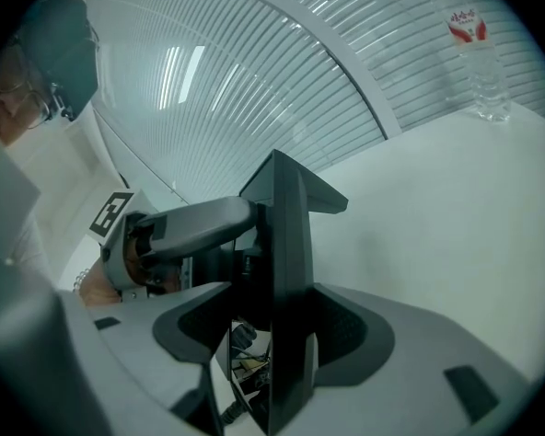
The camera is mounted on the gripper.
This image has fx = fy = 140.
Prompt: What's the range from the camera to the spot at (x=191, y=125)? (Unit: centimetres) Number only.
Response: 40.5

Prompt: What's the range from the camera to the spot at (x=243, y=223)? (Unit: centimetres) Number only.
Response: 7.7

Prompt: What's the range from the camera to the spot at (x=211, y=170)? (Unit: centimetres) Number only.
Response: 56.3

Prompt: What's the range from the camera to the spot at (x=300, y=152)? (Unit: centimetres) Number only.
Response: 35.6

Prompt: What's the range from the camera to the spot at (x=199, y=301)? (Unit: centimetres) Number only.
Response: 7.1

Prompt: What's the range from the camera to the spot at (x=225, y=153)? (Unit: centimetres) Number only.
Response: 45.7

Prompt: Estimate how far from the lens the spot at (x=395, y=150) is. (Unit: centimetres) Number only.
Response: 17.6

